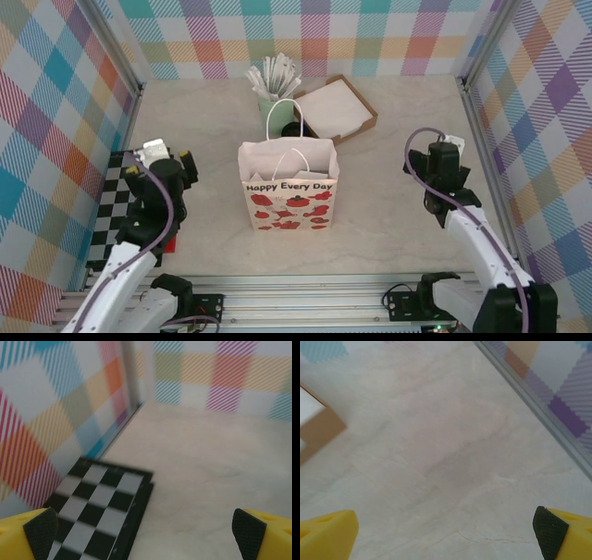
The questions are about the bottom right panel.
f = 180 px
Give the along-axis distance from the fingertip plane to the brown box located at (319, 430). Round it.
19 centimetres
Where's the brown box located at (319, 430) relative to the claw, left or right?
left
